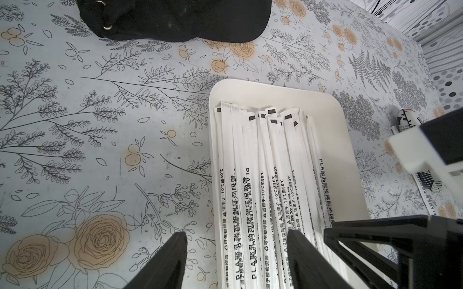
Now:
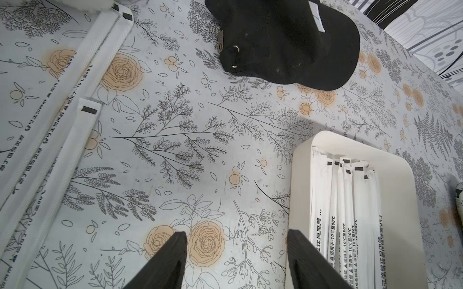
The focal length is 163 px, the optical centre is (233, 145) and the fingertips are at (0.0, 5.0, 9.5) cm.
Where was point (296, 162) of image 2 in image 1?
[210, 124]
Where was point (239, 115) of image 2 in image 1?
[129, 86]
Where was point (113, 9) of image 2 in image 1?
out of view
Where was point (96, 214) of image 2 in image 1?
out of view
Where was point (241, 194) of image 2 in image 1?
[145, 175]
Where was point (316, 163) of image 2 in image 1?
[235, 120]
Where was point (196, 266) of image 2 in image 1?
[90, 271]
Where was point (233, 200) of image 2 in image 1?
[135, 183]
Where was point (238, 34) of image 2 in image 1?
out of view
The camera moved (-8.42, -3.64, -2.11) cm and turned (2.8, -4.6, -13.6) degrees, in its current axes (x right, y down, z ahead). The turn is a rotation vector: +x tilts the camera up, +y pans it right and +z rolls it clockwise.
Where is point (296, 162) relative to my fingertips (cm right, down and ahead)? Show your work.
Match in image 1: (210, 124)
Lens distortion: small
With the camera's turn undone = (210, 124) rotated by (-2.8, 4.6, 13.6) degrees = (228, 129)
Disparity in x = 228 - 296 = -68 px
Pixels from centre = 228 - 233 = -5 px
Depth = (focal length * move right - pixels from centre * move ahead) / disparity = (163 * (-8.42) - (-5) * (-2.11)) / (-68) = (-1372.46 - 10.55) / (-68) = -1383.01 / (-68) = 20.3 cm
Right of the camera = (x - centre x) * depth / focal length = (296 - 233) * 20.3 / 163 = 7.8 cm
Down from the camera = (y - centre y) * depth / focal length = (162 - 145) * 20.3 / 163 = 2.1 cm
Offset = (right, down, depth) - fingertips = (7.8, 2.1, 20.3) - (0.0, 5.0, 9.5) = (7.8, -2.9, 10.8) cm
Would the fingertips close on that exact spot? no
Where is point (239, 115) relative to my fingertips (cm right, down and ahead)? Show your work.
Match in image 1: (129, 86)
Lens distortion: small
With the camera's turn undone = (129, 86) rotated by (-2.8, 4.6, 13.6) degrees = (163, 77)
Disparity in x = 163 - 239 = -76 px
Pixels from centre = 163 - 233 = -70 px
Depth = (focal length * move right - pixels from centre * move ahead) / disparity = (163 * (-8.42) - (-70) * (-2.11)) / (-76) = (-1372.46 - 147.7) / (-76) = -1520.16 / (-76) = 20.0 cm
Right of the camera: about 0.7 cm
Down from the camera: about -3.4 cm
Offset = (right, down, depth) - fingertips = (0.7, -3.4, 20.0) - (0.0, 5.0, 9.5) = (0.7, -8.4, 10.5) cm
Would the fingertips close on that exact spot? no
